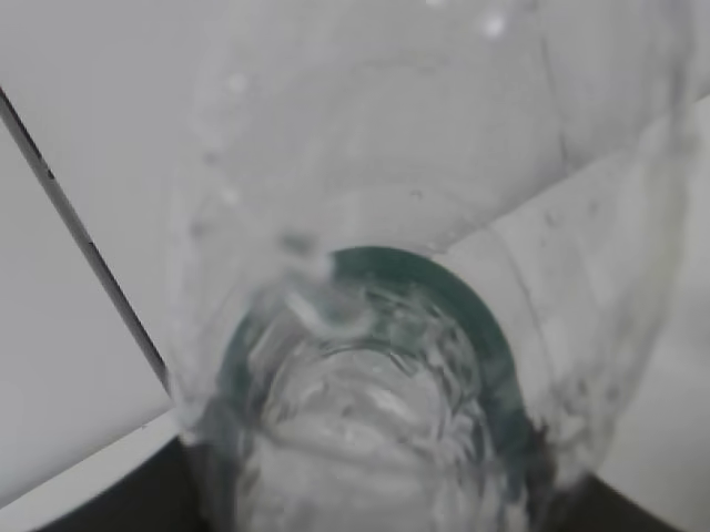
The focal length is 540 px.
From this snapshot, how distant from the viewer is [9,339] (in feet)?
1.089

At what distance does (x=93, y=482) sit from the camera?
0.358m

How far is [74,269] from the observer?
33.9 centimetres

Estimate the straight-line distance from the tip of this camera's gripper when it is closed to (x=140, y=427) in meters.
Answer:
0.323

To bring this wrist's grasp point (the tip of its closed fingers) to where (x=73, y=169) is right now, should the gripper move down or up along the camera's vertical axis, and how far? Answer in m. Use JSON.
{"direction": "up", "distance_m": 0.082}

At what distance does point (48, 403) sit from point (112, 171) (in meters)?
0.156

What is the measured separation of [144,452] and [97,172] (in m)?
0.186

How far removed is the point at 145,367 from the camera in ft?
1.237

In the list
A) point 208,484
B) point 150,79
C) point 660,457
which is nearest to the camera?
point 208,484

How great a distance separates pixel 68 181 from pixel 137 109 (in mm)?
58

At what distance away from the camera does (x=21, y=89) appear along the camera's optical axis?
0.302 metres

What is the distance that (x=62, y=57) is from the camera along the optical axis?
307mm

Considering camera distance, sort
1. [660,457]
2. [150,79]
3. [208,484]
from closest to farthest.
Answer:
[208,484]
[660,457]
[150,79]

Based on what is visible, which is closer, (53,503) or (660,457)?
(660,457)

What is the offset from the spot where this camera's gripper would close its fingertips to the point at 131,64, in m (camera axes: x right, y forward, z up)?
(-0.134, 0.203, 0.143)

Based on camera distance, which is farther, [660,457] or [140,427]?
[140,427]

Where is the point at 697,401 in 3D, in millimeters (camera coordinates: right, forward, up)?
(161, 259, -72)

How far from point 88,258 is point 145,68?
122 millimetres

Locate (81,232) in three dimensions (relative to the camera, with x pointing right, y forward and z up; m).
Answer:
(-0.168, 0.338, 0.010)

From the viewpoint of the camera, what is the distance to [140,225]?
347mm

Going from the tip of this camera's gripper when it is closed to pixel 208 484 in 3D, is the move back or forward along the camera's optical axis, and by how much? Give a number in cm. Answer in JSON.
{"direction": "back", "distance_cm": 4.4}

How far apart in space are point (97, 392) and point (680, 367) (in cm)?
34.9

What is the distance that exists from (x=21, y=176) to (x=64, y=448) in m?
0.181

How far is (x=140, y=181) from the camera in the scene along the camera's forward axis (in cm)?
34.1

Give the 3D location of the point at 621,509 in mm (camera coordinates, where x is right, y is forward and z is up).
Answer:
(35, 72, -34)

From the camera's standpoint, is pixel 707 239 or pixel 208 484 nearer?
pixel 208 484

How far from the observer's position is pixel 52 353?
34.6 centimetres
